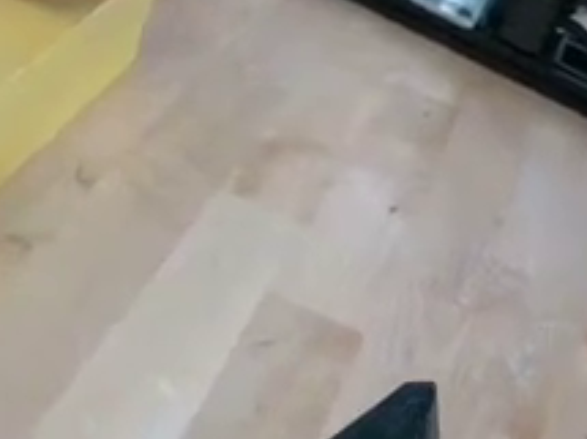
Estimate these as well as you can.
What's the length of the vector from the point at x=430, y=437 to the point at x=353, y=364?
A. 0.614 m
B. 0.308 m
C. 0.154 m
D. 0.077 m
B.
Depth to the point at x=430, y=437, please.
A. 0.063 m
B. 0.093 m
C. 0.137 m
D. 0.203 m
B.
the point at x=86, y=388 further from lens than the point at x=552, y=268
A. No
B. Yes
A.
